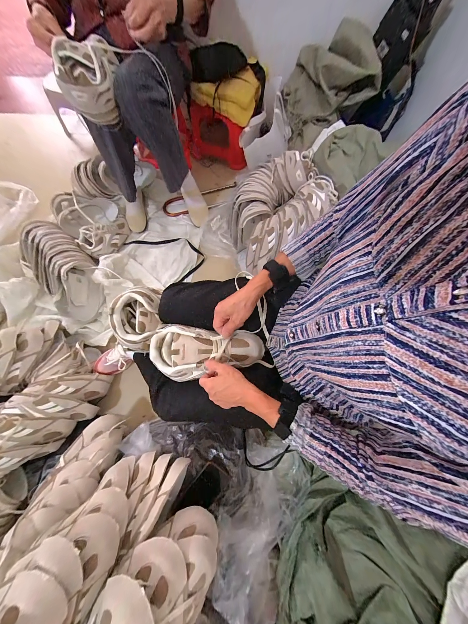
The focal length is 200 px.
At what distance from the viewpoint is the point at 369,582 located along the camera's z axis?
50.5cm

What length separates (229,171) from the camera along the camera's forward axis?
101.3 centimetres

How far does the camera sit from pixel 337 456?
0.286 metres

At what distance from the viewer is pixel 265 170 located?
836mm

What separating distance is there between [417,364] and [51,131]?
205.3 cm

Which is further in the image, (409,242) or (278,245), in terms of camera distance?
(278,245)

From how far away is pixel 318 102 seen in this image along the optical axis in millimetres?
886

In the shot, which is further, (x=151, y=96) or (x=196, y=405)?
(x=151, y=96)

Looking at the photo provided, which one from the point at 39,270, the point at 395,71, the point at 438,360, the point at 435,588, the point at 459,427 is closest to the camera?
the point at 459,427

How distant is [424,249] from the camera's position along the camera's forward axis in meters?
0.168

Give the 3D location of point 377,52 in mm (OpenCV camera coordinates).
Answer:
(594, -1074, 835)

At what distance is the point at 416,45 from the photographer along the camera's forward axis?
0.811m

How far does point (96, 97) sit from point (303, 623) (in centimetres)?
140.8

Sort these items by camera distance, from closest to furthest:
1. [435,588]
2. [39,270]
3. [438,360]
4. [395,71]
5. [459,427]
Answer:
[459,427], [438,360], [435,588], [39,270], [395,71]

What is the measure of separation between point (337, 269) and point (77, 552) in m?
0.617

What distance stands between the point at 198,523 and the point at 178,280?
30.12 inches

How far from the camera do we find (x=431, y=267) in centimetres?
16.6

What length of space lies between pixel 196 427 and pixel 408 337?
2.087ft

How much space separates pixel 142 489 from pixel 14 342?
2.028ft

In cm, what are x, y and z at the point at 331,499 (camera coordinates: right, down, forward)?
(28.1, 54.2, 58.4)

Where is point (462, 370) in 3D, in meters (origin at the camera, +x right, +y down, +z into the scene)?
(0.161, 0.041, 0.142)

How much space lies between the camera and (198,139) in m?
0.921
